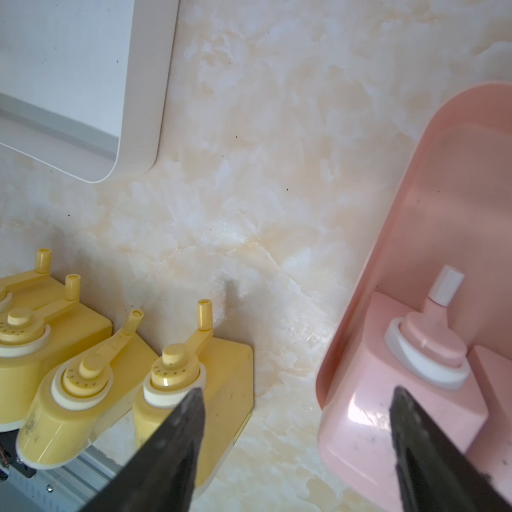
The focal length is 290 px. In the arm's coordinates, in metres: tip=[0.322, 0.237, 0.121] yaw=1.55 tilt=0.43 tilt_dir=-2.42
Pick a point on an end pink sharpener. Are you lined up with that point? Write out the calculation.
End pink sharpener: pixel (407, 350)
Going straight down, the gripper lands at: (337, 320)
Gap right in the image ≈ 0.035 m
Gap up in the image ≈ 0.007 m, after correcting for the viewing angle (in raw pixels, the point is below the landing spot)
Image right, in the arm's axes = (cos(yaw), sin(yaw)) = (cos(1.55), sin(1.55)) = (0.021, 1.000)
Image up, in the arm's axes = (-sin(yaw), cos(yaw)) = (-1.000, 0.021)
Move = gap right × image right + gap up × image up = 0.035 × (0.021, 1.000) + 0.007 × (-1.000, 0.021) = (-0.006, 0.035) m
Goal = tip + move = (0.322, 0.237) + (-0.006, 0.035) = (0.316, 0.272) m
Length of the move = √((-0.006)² + 0.035²) = 0.036 m
Lined up (within 0.02 m)? 0.036 ≥ 0.02, so no
